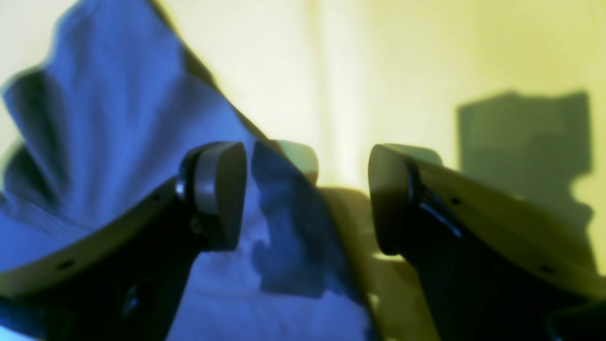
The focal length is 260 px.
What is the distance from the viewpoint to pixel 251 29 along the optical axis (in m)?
0.128

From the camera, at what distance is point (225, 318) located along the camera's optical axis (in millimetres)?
152

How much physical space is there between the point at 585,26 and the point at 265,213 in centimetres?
14.5

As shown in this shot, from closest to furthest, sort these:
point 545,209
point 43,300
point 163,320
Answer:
1. point 43,300
2. point 163,320
3. point 545,209

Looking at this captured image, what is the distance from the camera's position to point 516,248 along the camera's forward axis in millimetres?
56

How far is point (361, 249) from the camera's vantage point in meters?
0.126

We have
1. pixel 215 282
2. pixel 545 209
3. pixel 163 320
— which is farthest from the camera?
pixel 215 282

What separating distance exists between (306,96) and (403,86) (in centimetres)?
4.3

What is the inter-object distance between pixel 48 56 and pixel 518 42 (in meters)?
0.270

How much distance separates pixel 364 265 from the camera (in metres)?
0.127

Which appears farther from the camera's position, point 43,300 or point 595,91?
point 595,91

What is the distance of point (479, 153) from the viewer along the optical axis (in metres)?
0.105

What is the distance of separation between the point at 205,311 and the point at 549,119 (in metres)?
0.191

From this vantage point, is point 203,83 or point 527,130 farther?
point 203,83

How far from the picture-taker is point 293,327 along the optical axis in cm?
13.8

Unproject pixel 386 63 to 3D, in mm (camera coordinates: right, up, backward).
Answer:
(35, 46, -111)

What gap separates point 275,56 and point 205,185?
78mm

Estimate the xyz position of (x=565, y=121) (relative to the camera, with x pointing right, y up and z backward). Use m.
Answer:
(0.097, 0.018, -0.095)

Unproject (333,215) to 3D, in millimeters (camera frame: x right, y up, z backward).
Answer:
(15, -22, -127)

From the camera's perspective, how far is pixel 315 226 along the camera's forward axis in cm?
12.6

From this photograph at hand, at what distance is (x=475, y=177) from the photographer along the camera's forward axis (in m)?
0.106

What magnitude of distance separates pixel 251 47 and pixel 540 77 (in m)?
0.122

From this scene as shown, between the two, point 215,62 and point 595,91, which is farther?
point 215,62
